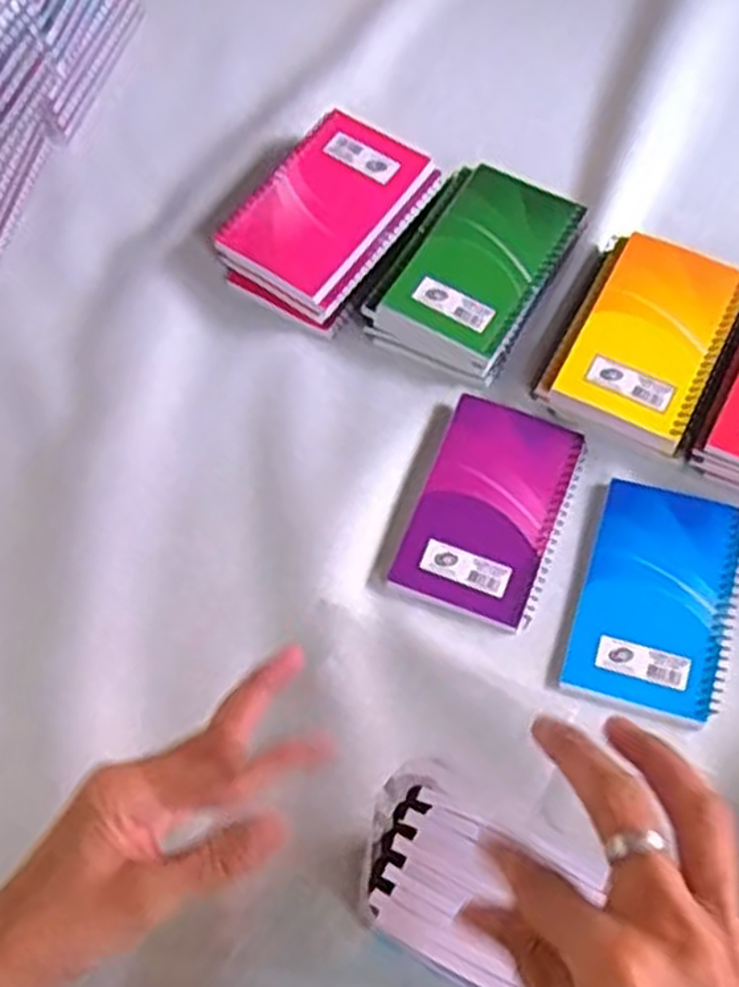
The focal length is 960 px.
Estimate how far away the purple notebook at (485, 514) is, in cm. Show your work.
Edge pixels: (527, 414), (452, 611)
True size ≈ 12.4 cm
Apparent size = √((527 − 452)² + (611 − 414)²) = 211 px
Depth = focal length × true size / apparent size = 960 × 12.4 / 211 = 56.4 cm
